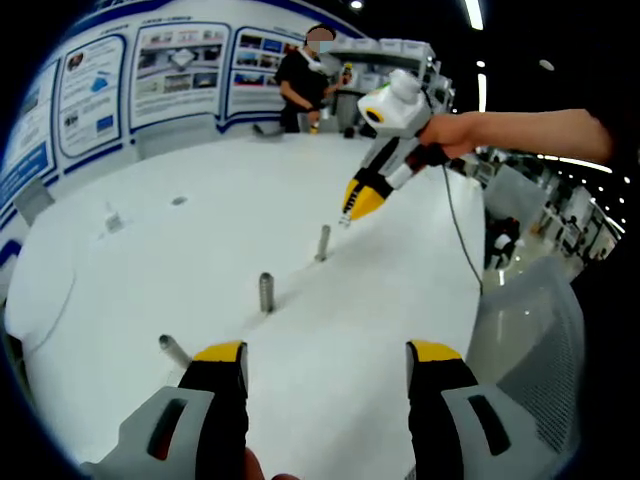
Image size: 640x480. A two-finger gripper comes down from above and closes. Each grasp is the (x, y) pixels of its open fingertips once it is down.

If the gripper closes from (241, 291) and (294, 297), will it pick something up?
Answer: Yes

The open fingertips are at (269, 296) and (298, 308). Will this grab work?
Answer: No

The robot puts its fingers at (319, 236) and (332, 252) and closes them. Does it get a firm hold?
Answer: Yes

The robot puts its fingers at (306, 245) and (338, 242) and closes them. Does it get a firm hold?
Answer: Yes

